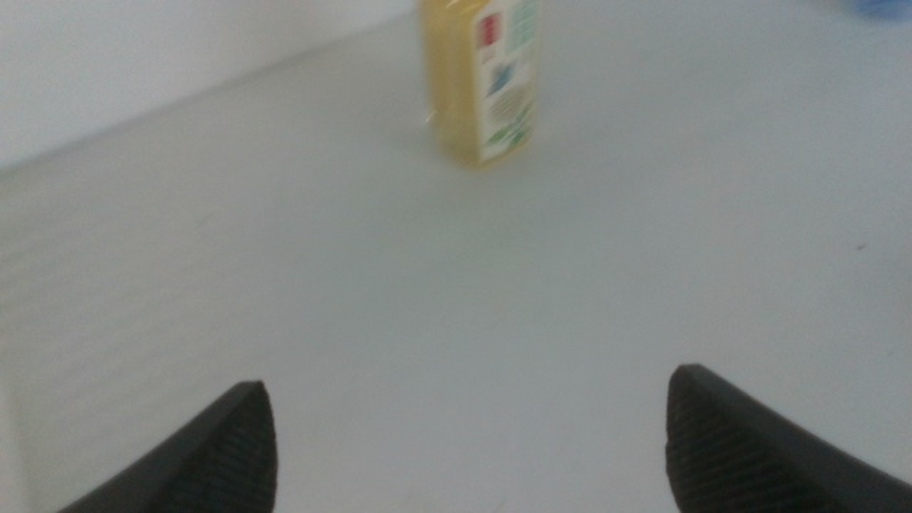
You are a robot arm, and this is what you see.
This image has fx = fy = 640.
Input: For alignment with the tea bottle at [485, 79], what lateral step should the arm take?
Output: 1.3 centimetres right, approximately.
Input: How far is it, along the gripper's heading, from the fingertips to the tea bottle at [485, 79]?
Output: That'd be 27.8 centimetres.
